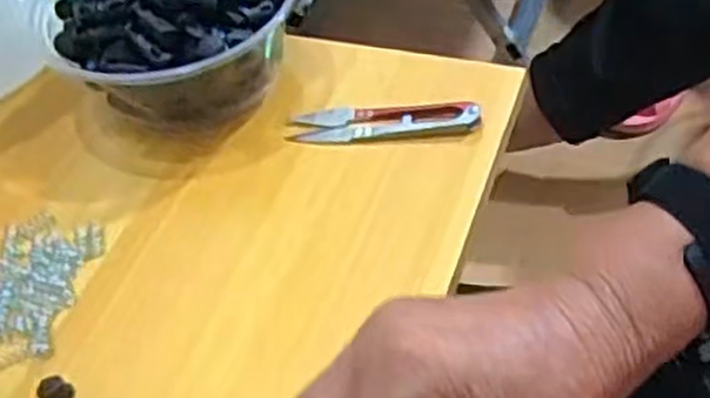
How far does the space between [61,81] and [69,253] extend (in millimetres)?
135

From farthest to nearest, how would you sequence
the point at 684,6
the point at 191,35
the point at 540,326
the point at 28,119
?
1. the point at 684,6
2. the point at 28,119
3. the point at 191,35
4. the point at 540,326

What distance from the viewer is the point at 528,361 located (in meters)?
0.27

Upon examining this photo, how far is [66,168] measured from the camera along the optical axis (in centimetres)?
49.6

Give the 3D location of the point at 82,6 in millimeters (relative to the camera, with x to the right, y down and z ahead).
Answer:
(-132, -97, 480)

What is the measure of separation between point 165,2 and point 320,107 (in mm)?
97

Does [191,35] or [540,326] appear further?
[191,35]

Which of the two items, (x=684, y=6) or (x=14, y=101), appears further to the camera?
(x=684, y=6)

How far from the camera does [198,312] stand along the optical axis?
41.9 cm

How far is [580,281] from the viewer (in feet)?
0.97

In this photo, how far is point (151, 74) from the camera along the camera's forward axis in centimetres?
44.7

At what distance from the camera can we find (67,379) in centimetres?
40.4

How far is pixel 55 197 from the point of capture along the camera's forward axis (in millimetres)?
482

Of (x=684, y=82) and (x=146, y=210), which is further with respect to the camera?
(x=684, y=82)

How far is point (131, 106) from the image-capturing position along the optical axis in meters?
0.51

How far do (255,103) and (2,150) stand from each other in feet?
0.43

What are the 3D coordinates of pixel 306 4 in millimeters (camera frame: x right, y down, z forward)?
(-63, -283, 1309)

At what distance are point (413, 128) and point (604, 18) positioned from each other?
49.9 centimetres

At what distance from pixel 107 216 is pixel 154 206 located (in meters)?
0.02

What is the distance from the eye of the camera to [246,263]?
43.7cm

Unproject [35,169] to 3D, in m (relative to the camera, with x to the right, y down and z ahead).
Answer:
(-0.160, -0.015, 0.500)

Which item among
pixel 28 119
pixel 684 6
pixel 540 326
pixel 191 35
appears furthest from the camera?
pixel 684 6
